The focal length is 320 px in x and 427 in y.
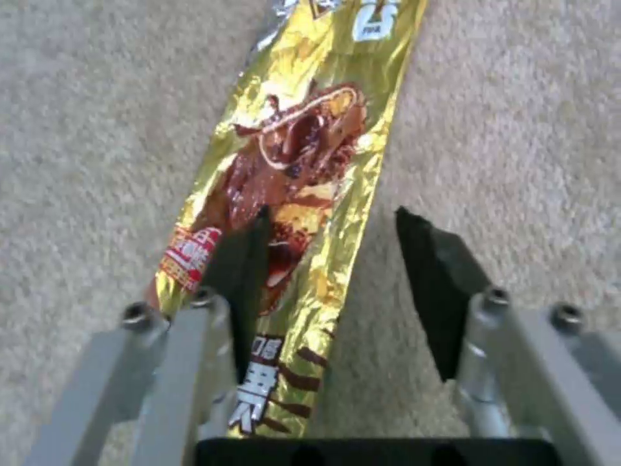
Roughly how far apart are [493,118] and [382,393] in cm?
11.3

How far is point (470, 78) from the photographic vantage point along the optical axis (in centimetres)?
15.9

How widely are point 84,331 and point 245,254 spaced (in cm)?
7.5

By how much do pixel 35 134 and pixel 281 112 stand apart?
4.39 inches

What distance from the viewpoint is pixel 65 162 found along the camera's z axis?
0.137m

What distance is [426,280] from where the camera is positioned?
0.100 m

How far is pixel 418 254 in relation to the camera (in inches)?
4.11

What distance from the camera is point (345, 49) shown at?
14.2cm

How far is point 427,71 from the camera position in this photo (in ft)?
0.522

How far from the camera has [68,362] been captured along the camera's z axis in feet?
0.380

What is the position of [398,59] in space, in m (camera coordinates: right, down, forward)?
(0.040, -0.059, 0.142)

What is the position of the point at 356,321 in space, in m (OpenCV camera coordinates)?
(0.018, 0.027, 0.124)

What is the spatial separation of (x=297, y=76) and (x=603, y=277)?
5.76 inches

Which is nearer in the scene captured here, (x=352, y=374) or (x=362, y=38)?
(x=352, y=374)

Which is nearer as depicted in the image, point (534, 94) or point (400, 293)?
point (400, 293)

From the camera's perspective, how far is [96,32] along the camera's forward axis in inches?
6.12

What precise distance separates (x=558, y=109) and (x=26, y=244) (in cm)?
24.7

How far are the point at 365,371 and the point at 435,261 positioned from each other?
45 mm

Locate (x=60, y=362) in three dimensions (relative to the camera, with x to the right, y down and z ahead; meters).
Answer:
(-0.093, 0.036, 0.116)

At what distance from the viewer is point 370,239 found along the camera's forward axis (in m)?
0.133

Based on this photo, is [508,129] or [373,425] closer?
[373,425]
